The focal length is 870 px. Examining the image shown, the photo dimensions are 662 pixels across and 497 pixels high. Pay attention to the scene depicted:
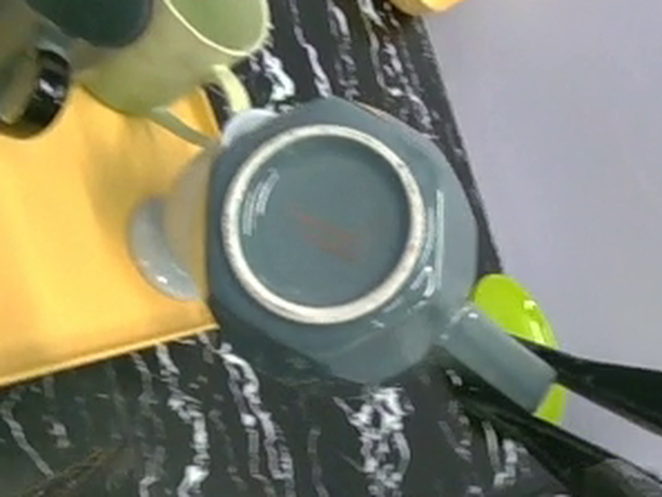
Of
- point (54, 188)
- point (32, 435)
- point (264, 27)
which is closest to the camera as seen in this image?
point (32, 435)

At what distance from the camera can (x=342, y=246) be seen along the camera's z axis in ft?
0.67

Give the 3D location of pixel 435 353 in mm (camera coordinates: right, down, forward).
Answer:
(28, 28, 228)

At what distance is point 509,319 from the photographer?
789 millimetres

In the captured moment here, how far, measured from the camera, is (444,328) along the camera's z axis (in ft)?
0.72

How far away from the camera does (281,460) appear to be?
0.53m

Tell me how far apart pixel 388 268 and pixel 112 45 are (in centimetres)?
26.4

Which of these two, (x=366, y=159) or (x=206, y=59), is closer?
(x=366, y=159)

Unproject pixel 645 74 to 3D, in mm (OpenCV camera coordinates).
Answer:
(293, -160, 819)

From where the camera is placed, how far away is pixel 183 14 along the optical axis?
53.1cm

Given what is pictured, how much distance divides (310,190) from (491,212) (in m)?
0.69

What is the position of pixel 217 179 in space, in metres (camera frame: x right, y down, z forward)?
(-0.027, -0.016, 0.211)

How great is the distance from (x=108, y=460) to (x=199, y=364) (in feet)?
1.23

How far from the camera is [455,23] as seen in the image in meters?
0.94

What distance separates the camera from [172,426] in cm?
47.2

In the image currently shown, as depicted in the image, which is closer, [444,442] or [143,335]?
[143,335]

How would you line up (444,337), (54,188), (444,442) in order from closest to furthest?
(444,337)
(54,188)
(444,442)

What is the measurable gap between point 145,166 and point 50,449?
187 millimetres

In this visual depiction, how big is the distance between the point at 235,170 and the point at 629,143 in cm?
69.2

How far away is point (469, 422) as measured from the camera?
27.43 inches

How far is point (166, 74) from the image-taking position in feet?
1.62

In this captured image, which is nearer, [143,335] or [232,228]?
[232,228]
